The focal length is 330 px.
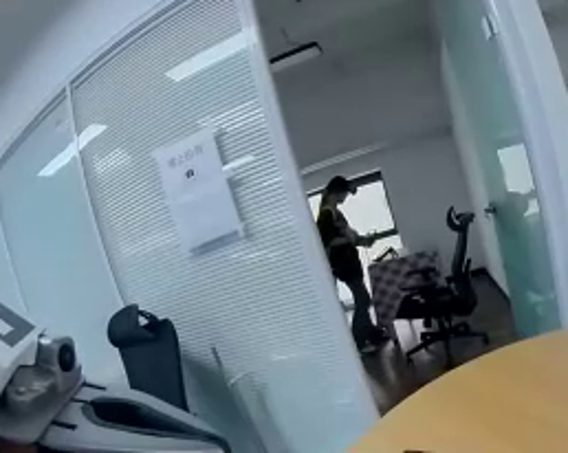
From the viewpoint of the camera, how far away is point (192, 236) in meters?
1.545

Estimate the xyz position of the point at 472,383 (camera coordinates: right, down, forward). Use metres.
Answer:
(0.362, 0.316, 0.539)

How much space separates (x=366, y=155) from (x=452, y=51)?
238.4 centimetres

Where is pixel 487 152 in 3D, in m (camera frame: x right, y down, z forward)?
(1.082, -0.455, 1.609)

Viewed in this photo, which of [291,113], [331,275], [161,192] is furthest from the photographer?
[291,113]

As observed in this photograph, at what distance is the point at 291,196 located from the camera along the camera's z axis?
1.374 meters

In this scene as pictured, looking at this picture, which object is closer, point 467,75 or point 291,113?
point 467,75

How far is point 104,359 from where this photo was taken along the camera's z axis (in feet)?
6.207

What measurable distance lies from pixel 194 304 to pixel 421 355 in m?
1.806

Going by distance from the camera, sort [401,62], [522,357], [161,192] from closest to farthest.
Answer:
1. [522,357]
2. [161,192]
3. [401,62]

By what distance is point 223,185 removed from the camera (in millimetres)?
1469

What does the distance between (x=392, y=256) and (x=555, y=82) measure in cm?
211.1

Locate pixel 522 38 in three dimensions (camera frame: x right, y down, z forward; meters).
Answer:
(0.795, -0.746, 0.956)

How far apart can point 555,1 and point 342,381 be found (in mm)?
4615

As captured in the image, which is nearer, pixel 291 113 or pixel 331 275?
pixel 331 275

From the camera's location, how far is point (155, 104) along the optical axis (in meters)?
1.606

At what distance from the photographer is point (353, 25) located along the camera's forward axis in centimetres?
351.4

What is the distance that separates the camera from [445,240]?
3886 mm

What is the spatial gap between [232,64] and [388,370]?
228.3cm

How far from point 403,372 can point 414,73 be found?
3.523 metres

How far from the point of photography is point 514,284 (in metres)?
1.612

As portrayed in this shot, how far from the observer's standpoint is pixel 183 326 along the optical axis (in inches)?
64.07

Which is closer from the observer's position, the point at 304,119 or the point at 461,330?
the point at 461,330
